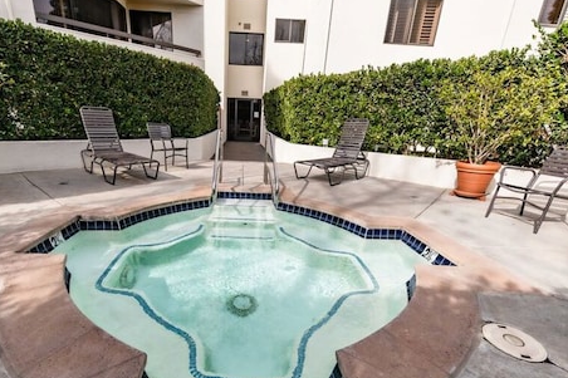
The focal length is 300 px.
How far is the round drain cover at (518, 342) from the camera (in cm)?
172.1
